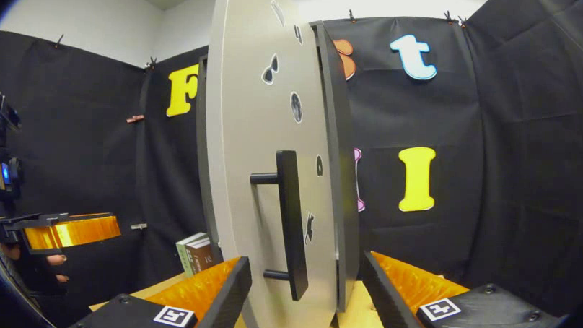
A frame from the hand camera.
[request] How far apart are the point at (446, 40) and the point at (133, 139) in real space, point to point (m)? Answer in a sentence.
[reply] distance from the point at (446, 40) to the point at (133, 139) is roughly 1.072 meters
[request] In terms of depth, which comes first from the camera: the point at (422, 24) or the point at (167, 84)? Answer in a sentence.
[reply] Of the point at (422, 24) and the point at (167, 84), nearest the camera position is the point at (422, 24).
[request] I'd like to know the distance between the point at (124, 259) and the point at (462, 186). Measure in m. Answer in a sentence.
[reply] The real-world distance between the point at (124, 259) and the point at (462, 186) is approximately 0.991 meters.
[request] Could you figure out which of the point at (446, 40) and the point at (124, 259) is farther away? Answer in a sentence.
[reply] As for the point at (446, 40) and the point at (124, 259), the farther away is the point at (124, 259).
